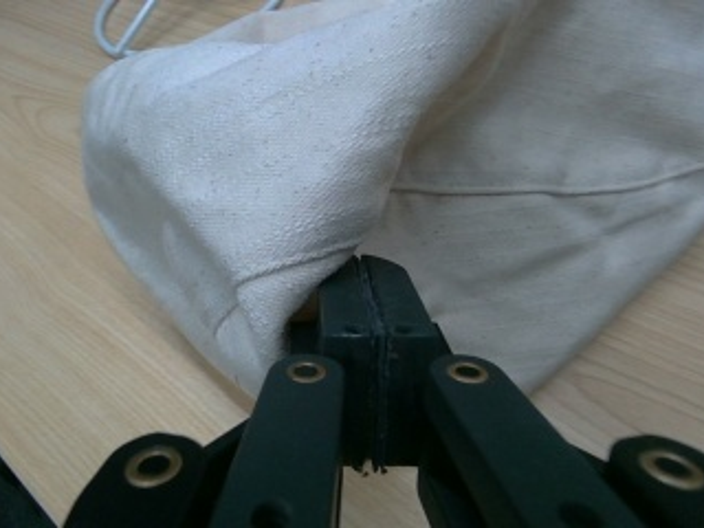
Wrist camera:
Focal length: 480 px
Looking at this photo, what's the depth of the spot at pixel column 654, row 232?
(A) 0.360 m (B) 0.175 m
B
Q: distance between the spot at pixel column 60, row 302 and the spot at pixel column 328, row 133?
(A) 0.312 m (B) 0.048 m (C) 0.089 m (D) 0.167 m
D
How far does the spot at pixel column 58, row 216 lie from the point of view of this shot?
(A) 0.321 m (B) 0.225 m (C) 0.655 m (D) 0.458 m
B
Give an estimate of the distance between the spot at pixel column 535, row 234 and the spot at pixel column 58, row 216.
(A) 0.377 m (B) 0.216 m
B
Distance of the spot at pixel column 328, row 133 from the lens?
(A) 0.171 m (B) 0.089 m
B
please estimate depth for the spot at pixel column 60, row 302
(A) 0.090 m (B) 0.427 m (C) 0.197 m (D) 0.042 m
C
Find out if the spot at pixel column 183, row 399 is farther than 0.088 m from the camera
(A) Yes (B) No
A
Looking at this photo, what's the depth of the spot at pixel column 216, row 397?
(A) 0.242 m (B) 0.167 m
B
